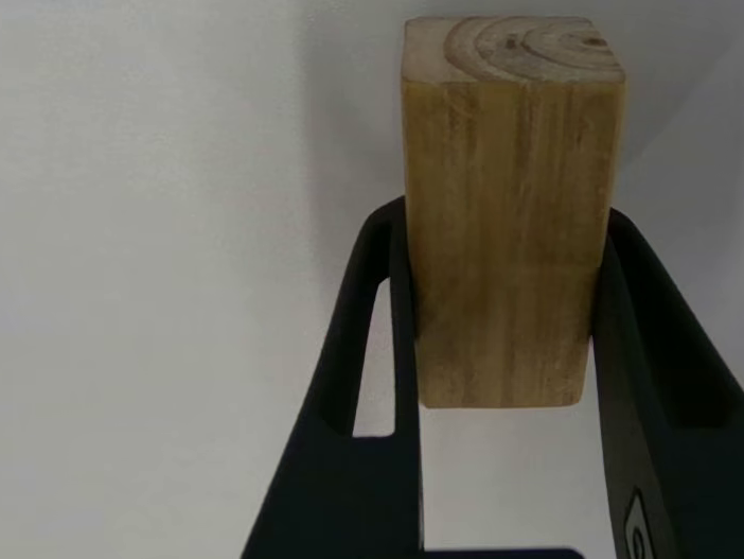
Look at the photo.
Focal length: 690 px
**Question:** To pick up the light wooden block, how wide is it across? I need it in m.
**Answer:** About 0.028 meters.

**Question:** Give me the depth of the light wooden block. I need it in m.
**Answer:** About 0.095 meters.

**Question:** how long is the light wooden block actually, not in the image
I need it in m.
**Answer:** About 0.064 meters.

